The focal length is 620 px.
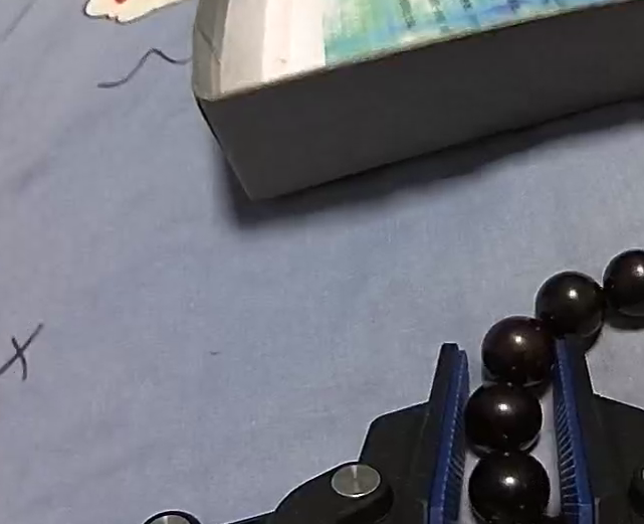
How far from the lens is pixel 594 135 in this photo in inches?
5.71

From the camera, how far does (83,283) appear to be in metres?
0.17

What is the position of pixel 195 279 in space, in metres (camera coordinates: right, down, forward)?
(-0.033, 0.005, 0.159)

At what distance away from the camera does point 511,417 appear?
0.336ft

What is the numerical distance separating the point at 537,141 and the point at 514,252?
1.39 inches

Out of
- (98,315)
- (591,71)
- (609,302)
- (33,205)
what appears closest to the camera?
(609,302)

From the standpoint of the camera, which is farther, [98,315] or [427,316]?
[98,315]

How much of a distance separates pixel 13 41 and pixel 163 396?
0.24m

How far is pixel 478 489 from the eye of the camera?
9.6 centimetres

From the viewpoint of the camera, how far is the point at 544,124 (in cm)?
15.2

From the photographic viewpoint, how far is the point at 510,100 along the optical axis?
14.3 centimetres

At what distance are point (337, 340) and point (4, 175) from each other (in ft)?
0.52

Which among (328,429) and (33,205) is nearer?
(328,429)

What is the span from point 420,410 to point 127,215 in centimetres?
11.8

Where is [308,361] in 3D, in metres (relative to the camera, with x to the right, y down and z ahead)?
(-0.003, 0.021, 0.134)

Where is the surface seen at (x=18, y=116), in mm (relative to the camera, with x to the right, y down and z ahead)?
(-134, -56, 237)

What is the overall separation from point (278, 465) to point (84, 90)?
0.18 metres

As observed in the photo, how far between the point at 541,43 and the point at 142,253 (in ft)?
0.39

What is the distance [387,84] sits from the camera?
0.14 metres

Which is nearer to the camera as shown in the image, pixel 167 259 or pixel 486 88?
pixel 486 88

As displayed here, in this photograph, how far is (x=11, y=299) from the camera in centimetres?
17.6

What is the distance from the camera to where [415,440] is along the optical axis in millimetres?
91

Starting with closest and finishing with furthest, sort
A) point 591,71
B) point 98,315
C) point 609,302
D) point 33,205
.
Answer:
point 609,302, point 591,71, point 98,315, point 33,205
